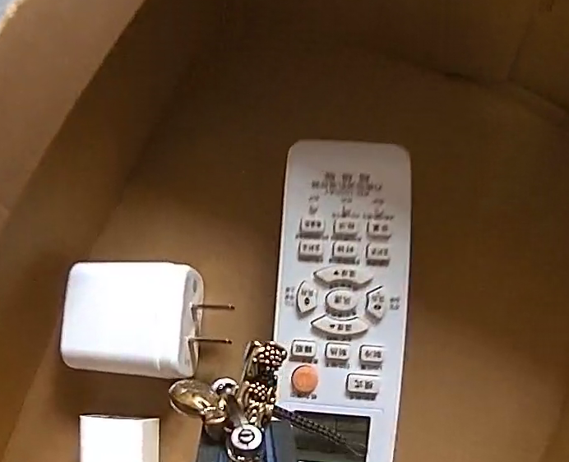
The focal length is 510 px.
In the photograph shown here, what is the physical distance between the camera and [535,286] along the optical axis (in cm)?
18.7

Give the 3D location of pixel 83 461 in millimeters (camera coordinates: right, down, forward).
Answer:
(-74, 83, 162)

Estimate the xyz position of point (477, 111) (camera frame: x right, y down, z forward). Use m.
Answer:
(0.085, -0.055, 0.210)

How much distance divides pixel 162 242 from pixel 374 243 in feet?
0.291

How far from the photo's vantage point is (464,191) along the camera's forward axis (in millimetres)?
201

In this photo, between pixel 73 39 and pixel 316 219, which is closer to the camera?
pixel 73 39

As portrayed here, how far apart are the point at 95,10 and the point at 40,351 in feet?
0.466

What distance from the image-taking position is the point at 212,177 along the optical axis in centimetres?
21.4

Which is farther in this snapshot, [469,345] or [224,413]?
[469,345]

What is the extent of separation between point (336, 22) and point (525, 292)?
143mm

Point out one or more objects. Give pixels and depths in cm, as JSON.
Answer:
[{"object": "white remote", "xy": [341, 312], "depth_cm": 17.3}, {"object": "smaller white plug", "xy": [119, 454], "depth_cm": 16.4}, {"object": "large white charger", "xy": [131, 316], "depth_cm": 17.6}]

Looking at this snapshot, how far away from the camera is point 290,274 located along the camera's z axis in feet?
0.586

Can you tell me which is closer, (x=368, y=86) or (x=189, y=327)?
(x=189, y=327)

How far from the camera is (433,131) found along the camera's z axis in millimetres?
210

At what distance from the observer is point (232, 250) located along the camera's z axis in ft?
0.670

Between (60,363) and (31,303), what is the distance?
0.115 ft

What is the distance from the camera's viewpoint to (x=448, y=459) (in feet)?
0.565

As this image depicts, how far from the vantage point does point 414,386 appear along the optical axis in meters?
0.182
